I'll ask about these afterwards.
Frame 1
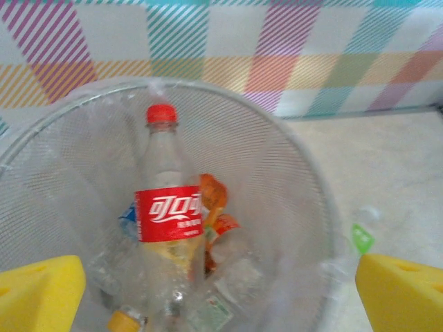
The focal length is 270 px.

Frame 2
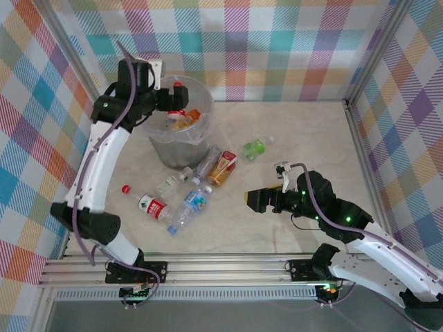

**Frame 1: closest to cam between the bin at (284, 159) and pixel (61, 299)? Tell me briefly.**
Pixel (61, 299), it seems.

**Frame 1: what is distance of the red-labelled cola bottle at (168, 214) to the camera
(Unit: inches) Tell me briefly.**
Depth: 9.1 inches.

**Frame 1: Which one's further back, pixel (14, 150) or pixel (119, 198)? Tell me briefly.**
Pixel (119, 198) is the farther one.

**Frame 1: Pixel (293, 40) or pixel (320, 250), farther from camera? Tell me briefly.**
Pixel (293, 40) is farther.

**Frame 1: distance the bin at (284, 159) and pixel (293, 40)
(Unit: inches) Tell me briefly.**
It comes to 11.7 inches.

